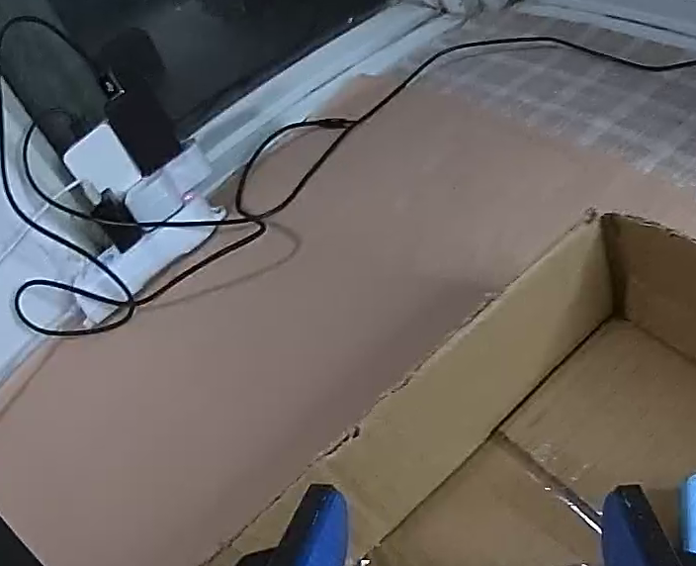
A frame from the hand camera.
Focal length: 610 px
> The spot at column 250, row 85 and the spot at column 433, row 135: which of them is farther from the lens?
The spot at column 250, row 85
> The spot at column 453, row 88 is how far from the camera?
47.2 centimeters
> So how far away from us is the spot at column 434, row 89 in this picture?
47.7 centimeters
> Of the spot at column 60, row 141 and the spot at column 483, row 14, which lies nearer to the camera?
The spot at column 60, row 141
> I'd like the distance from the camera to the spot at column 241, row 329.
37.5 centimeters
